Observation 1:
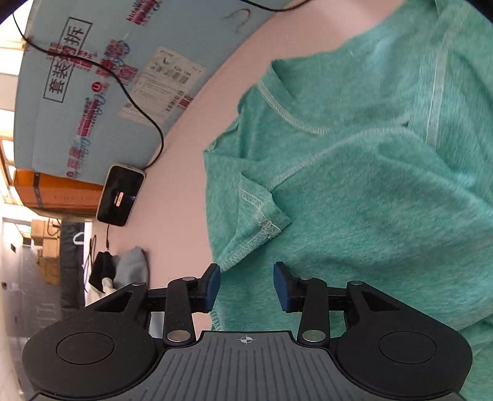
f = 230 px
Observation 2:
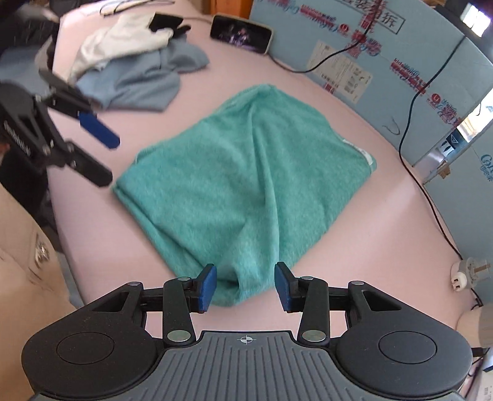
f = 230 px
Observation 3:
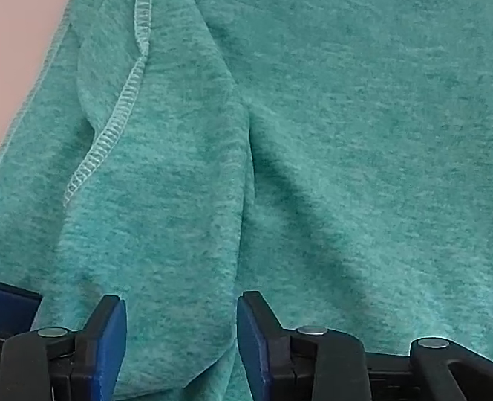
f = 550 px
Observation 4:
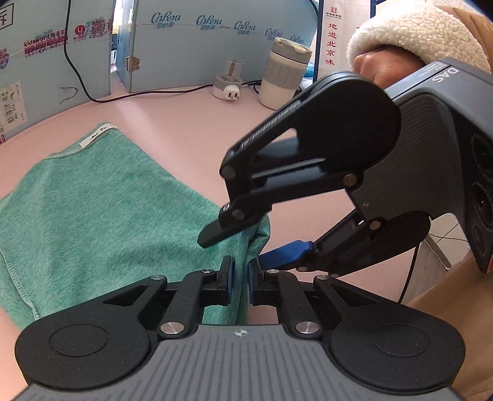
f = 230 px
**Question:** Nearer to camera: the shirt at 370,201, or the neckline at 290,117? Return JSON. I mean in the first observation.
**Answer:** {"answer": "shirt"}

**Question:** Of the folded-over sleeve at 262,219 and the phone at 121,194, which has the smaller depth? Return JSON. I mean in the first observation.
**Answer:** {"answer": "folded-over sleeve"}

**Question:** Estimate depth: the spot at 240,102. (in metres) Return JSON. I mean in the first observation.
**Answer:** {"answer_m": 0.213}

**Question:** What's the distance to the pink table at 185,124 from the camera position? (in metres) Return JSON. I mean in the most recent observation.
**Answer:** {"answer_m": 0.328}

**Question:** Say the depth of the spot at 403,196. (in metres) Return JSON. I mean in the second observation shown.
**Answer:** {"answer_m": 0.327}

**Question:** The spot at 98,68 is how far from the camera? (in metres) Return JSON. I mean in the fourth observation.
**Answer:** {"answer_m": 0.278}

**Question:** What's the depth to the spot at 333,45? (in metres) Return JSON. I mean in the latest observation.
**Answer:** {"answer_m": 0.403}

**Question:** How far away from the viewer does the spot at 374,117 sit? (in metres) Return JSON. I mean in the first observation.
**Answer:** {"answer_m": 0.129}

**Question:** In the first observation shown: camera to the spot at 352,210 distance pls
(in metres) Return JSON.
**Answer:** {"answer_m": 0.134}

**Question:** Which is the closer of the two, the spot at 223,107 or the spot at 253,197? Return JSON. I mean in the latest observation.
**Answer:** {"answer": "spot at 253,197"}

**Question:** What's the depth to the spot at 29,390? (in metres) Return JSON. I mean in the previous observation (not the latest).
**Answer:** {"answer_m": 0.075}

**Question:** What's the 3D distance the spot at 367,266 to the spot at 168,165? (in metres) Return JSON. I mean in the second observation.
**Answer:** {"answer_m": 0.267}

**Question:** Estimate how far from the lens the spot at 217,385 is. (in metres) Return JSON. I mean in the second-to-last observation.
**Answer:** {"answer_m": 0.177}

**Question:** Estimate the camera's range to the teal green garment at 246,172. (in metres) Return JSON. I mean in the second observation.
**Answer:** {"answer_m": 0.250}

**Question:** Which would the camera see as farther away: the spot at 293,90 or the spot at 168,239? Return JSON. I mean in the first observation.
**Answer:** {"answer": "spot at 168,239"}

